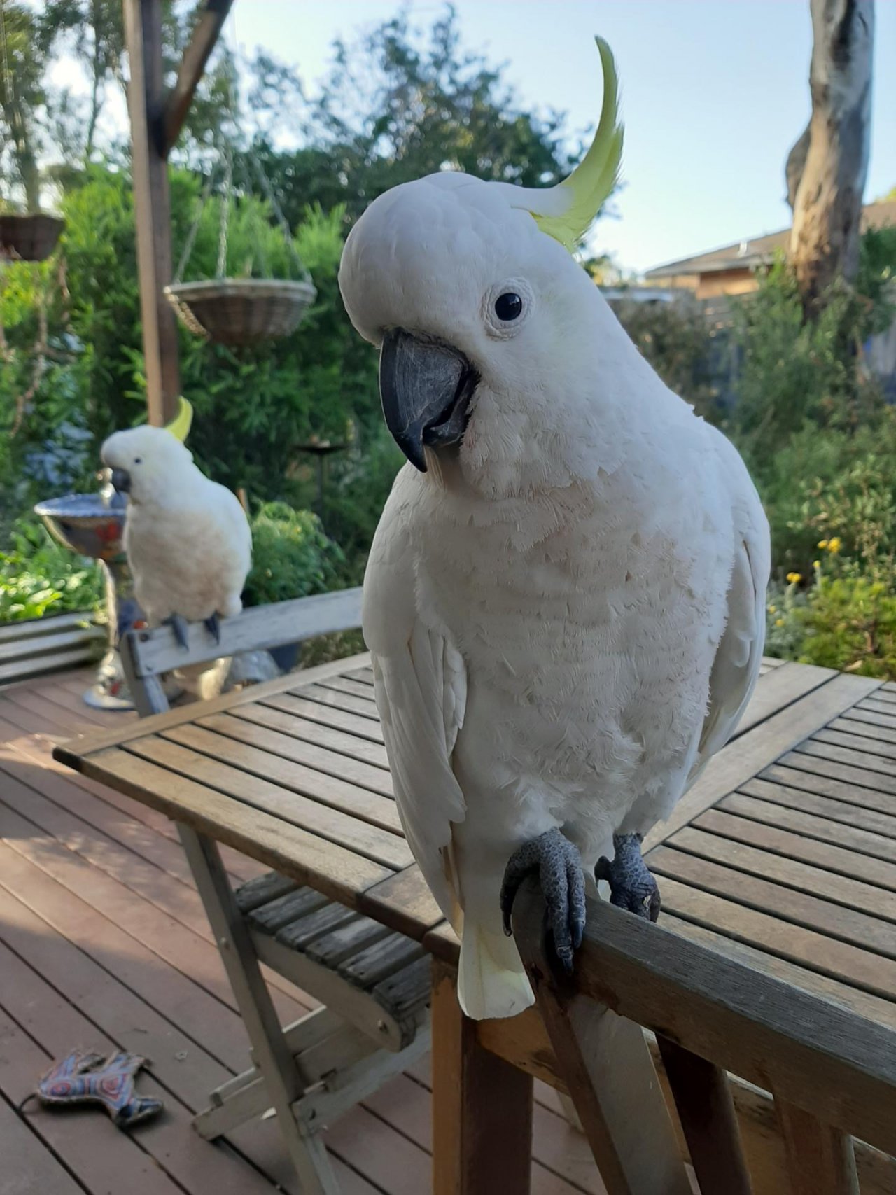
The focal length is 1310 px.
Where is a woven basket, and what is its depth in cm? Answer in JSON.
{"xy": [240, 307], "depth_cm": 310.9}
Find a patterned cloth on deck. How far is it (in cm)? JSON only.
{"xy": [99, 1085], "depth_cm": 221.2}
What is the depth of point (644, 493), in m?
1.288
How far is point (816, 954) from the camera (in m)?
1.446
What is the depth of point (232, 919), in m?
2.012
